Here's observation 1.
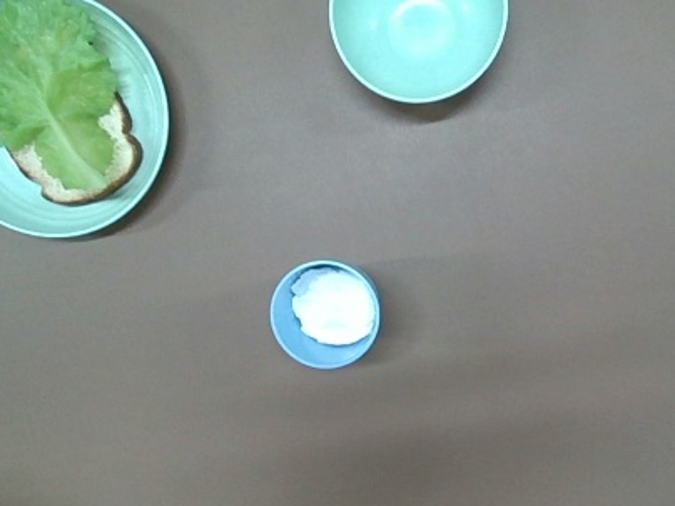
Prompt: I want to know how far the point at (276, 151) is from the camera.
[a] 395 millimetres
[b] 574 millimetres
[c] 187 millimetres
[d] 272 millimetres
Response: [b] 574 millimetres

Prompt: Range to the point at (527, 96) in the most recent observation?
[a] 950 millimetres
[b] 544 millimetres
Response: [b] 544 millimetres

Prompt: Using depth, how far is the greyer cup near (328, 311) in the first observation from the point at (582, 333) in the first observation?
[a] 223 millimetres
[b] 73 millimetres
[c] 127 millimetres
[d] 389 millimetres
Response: [a] 223 millimetres

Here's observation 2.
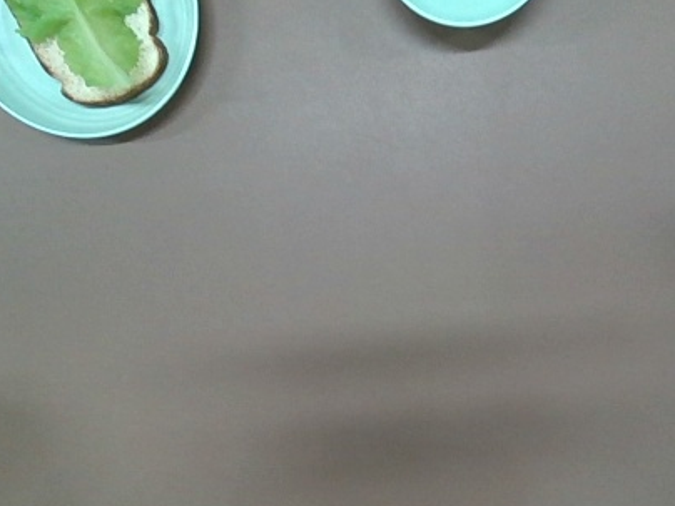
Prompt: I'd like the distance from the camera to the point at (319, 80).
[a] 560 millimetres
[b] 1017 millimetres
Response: [a] 560 millimetres

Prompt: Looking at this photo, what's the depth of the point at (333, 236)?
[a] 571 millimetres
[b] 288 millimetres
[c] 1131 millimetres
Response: [a] 571 millimetres

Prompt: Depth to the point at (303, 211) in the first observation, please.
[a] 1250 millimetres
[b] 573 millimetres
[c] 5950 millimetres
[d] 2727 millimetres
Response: [b] 573 millimetres

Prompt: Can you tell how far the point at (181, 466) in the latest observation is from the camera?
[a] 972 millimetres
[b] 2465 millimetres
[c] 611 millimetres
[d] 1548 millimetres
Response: [c] 611 millimetres

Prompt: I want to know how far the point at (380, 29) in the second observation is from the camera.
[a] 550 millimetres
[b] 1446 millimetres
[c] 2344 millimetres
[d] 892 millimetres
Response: [a] 550 millimetres

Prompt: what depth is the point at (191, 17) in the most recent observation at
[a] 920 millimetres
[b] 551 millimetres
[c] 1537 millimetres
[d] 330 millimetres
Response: [b] 551 millimetres

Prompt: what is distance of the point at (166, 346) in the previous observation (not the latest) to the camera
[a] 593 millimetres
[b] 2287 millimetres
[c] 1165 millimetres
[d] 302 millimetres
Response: [a] 593 millimetres

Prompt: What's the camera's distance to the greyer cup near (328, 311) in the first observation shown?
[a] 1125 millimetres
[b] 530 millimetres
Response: [b] 530 millimetres

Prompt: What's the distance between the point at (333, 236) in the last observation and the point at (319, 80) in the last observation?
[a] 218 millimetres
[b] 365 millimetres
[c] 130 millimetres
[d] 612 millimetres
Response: [c] 130 millimetres

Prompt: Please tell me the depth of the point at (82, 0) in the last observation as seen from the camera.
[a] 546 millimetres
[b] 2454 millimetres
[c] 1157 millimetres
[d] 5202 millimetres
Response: [a] 546 millimetres

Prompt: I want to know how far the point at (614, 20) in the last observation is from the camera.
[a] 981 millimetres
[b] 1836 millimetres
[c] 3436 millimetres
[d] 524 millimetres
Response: [d] 524 millimetres

